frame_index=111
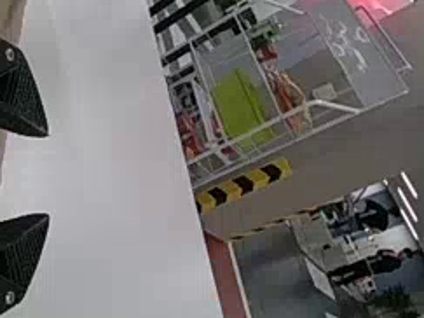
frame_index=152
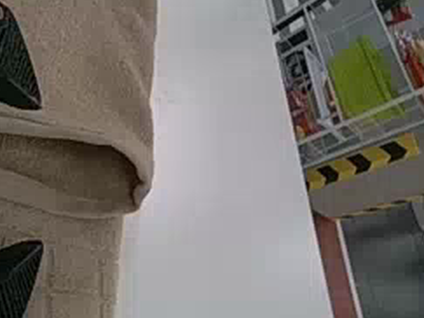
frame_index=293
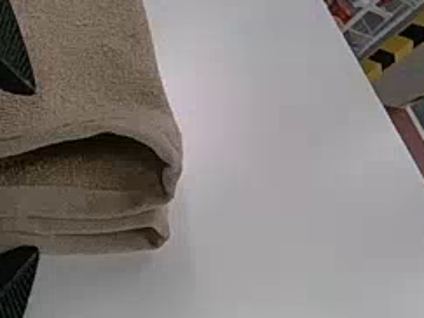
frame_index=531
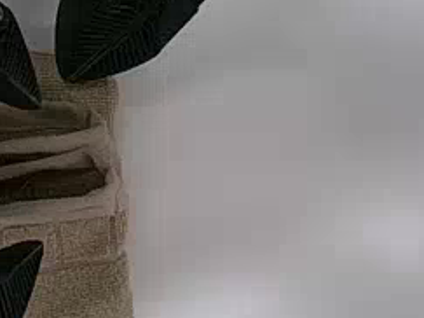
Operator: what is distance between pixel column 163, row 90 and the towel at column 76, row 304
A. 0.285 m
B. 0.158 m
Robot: B. 0.158 m
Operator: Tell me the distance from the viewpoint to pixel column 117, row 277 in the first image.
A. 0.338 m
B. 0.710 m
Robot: A. 0.338 m
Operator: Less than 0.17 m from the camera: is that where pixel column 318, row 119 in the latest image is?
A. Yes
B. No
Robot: B. No
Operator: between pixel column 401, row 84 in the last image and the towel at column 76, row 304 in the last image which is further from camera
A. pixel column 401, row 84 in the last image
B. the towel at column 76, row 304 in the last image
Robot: A. pixel column 401, row 84 in the last image
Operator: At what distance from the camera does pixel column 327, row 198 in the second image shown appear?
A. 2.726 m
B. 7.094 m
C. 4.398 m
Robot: A. 2.726 m
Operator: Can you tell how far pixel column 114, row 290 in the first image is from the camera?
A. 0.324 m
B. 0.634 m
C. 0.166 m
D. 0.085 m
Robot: A. 0.324 m
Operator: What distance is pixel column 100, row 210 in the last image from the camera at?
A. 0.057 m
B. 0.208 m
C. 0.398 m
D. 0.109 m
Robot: B. 0.208 m
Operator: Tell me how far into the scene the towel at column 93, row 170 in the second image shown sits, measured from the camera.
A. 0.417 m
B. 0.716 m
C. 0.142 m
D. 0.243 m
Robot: D. 0.243 m
